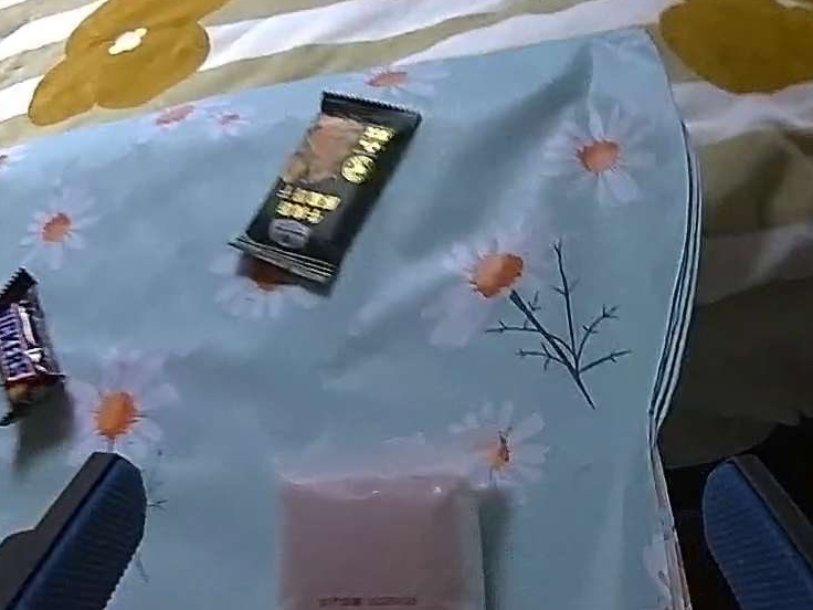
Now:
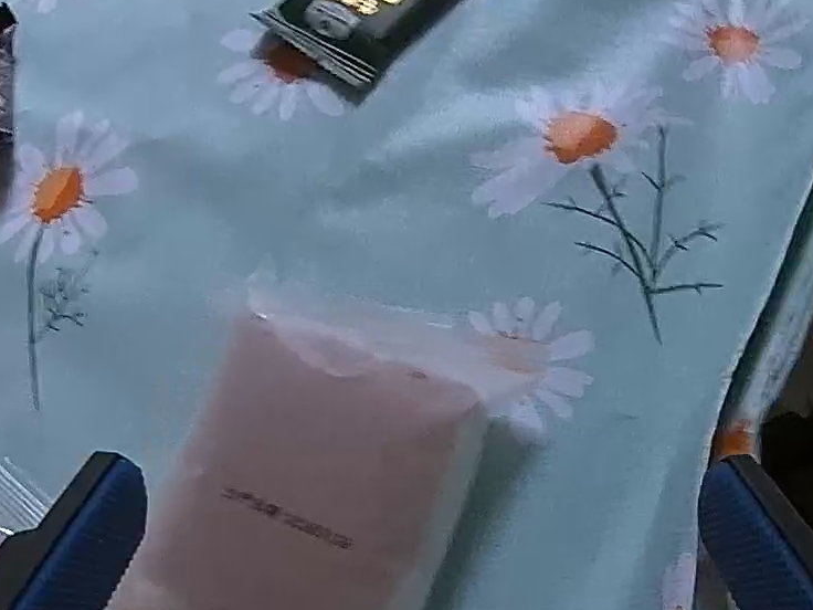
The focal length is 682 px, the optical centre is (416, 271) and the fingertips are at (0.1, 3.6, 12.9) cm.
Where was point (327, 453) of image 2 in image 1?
[374, 544]
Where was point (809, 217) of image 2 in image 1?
[682, 279]
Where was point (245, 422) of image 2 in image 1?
[314, 551]
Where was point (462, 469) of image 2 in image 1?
[469, 529]
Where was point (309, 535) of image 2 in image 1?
[387, 606]
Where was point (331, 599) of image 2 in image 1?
out of view
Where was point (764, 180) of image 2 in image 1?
[644, 261]
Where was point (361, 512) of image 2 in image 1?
[416, 578]
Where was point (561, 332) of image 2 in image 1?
[518, 420]
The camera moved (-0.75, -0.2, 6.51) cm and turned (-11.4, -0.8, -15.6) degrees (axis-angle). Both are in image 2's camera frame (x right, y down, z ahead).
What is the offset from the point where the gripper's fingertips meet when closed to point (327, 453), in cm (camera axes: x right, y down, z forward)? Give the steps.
In image 1: (374, 544)
Lens distortion: too large to triangulate
Depth by eye ≈ 14.1 cm
Right of the camera = (x - centre x) × depth / focal length = (327 - 416) × 14.1 / 682 = -1.8 cm
Down from the camera = (y - centre y) × depth / focal length = (453 - 271) × 14.1 / 682 = 3.8 cm
From the fingertips = (right, down, depth) - fingertips = (-1.8, 3.8, 14.1) - (0.1, 3.6, 12.9) = (-1.9, 0.2, 1.2) cm
Between the fingers? maybe
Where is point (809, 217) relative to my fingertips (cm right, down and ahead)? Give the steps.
In image 1: (682, 279)
Lens distortion: too large to triangulate
Depth by eye ≈ 15.7 cm
Right of the camera ≈ 10.3 cm
Down from the camera ≈ -1.4 cm
From the fingertips = (right, down, depth) - fingertips = (10.3, -1.4, 15.7) - (0.1, 3.6, 12.9) = (10.2, -5.0, 2.8) cm
Between the fingers? no
